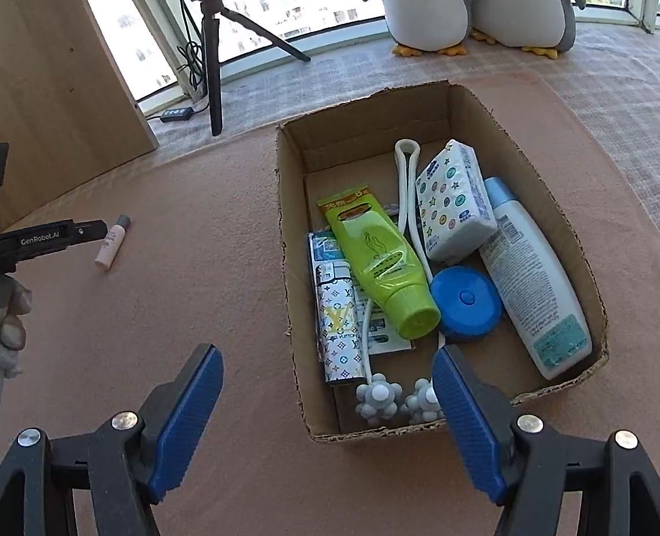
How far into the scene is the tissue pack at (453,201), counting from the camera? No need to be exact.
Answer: I'd say 0.22 meters.
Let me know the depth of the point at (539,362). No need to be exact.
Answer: That's 0.18 meters.
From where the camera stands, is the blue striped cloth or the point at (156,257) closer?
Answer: I can't see the blue striped cloth here.
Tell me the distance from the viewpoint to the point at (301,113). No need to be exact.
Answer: Looks like 0.41 meters.
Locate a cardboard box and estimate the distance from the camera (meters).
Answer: (293,271), 0.22 meters
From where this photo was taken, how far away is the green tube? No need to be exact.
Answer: Roughly 0.23 meters.
